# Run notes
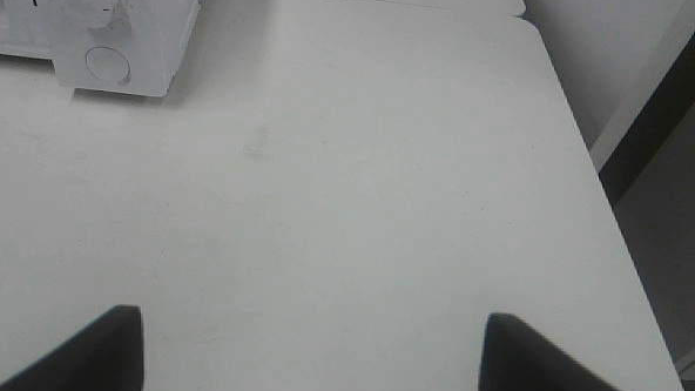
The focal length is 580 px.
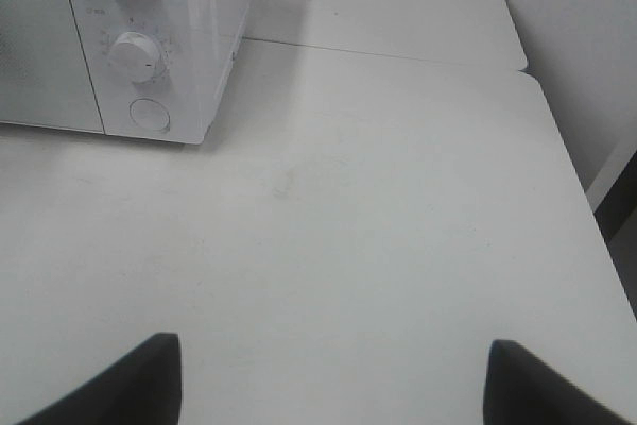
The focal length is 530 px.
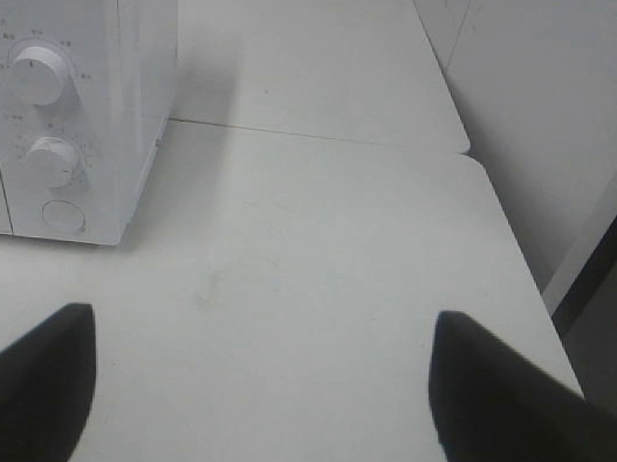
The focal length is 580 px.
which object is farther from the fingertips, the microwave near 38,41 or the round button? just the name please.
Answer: The round button
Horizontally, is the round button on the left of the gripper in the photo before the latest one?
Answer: Yes
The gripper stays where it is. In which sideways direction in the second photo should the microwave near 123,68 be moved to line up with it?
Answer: Right
